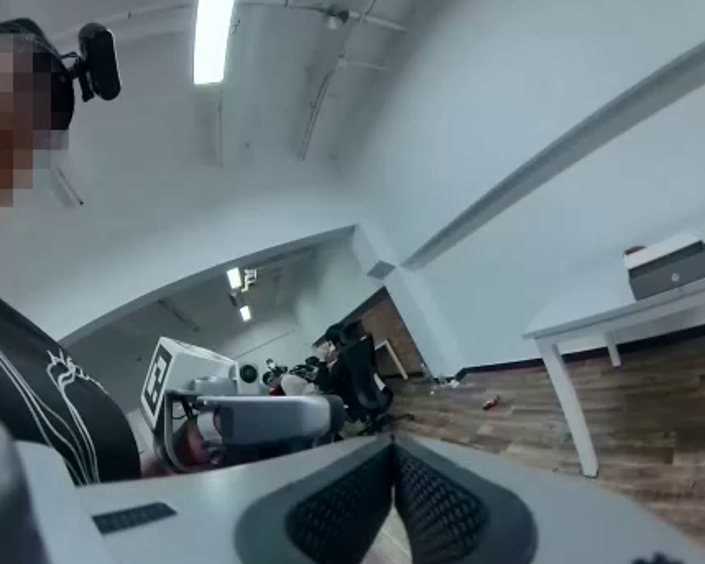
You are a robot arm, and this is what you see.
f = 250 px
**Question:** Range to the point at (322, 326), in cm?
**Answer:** Close to 542.5 centimeters.

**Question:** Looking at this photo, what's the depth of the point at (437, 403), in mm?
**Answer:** The point at (437, 403) sits about 2195 millimeters away.

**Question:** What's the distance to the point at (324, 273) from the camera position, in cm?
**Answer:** About 464.0 centimeters from the camera.

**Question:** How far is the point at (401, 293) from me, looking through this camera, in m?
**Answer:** Depth: 2.725 meters.

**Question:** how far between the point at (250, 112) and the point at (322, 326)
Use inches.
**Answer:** Best guess: 164.3 inches.

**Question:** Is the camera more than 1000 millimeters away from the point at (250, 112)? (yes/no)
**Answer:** yes

